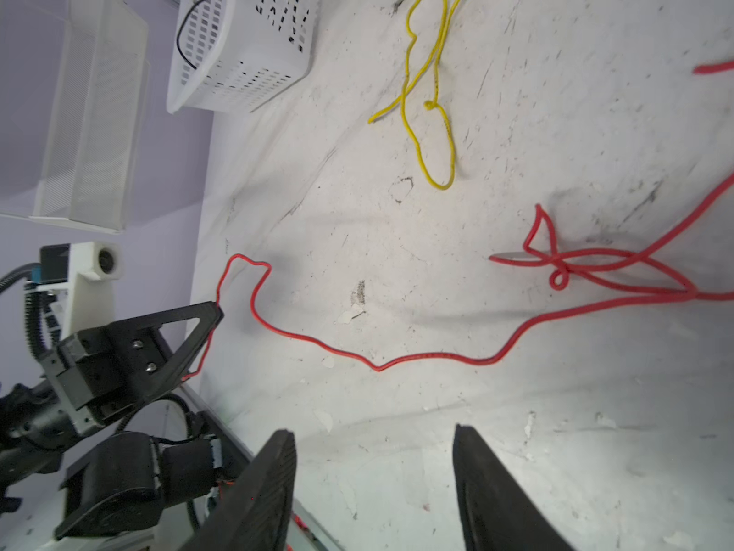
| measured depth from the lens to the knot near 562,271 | 152 mm |
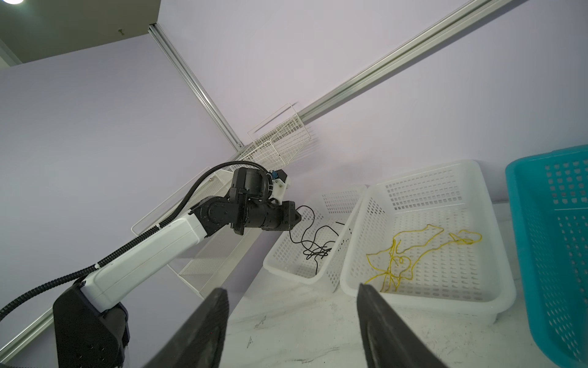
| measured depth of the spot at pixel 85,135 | 614 mm |
